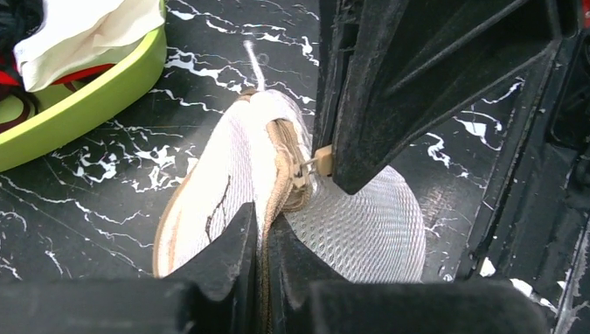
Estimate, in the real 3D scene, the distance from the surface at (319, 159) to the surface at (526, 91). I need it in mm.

Around 315mm.

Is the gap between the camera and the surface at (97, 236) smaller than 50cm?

Yes.

